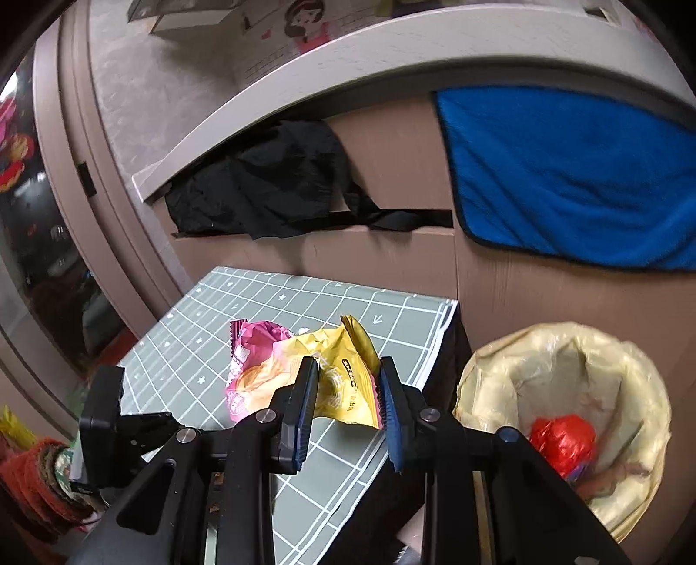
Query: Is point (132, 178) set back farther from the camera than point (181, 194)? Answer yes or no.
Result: yes
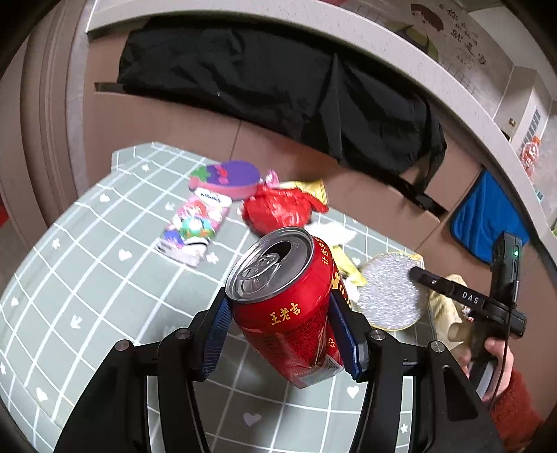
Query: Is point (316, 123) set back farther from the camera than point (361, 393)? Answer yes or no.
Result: yes
